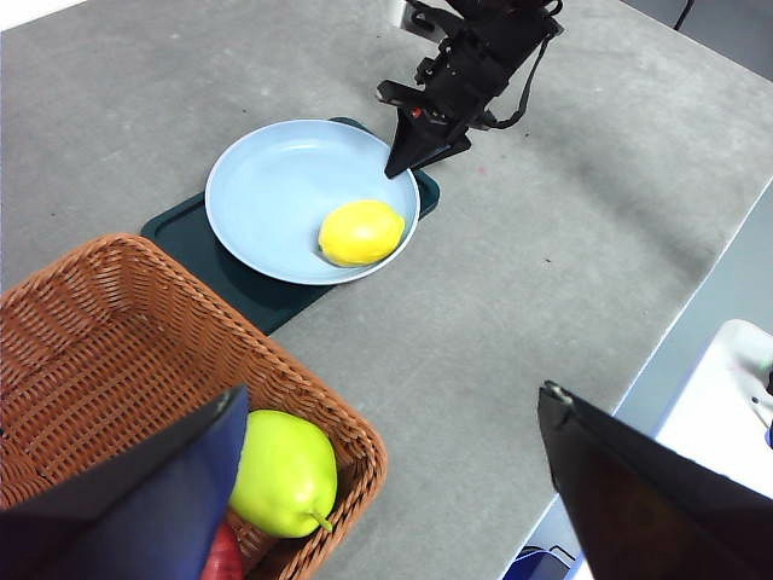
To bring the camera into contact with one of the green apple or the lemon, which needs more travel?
the lemon

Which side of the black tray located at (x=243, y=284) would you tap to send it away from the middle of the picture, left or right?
right

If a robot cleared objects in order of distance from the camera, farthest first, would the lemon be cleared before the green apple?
yes

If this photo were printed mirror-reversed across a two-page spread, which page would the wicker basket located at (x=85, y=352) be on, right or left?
right

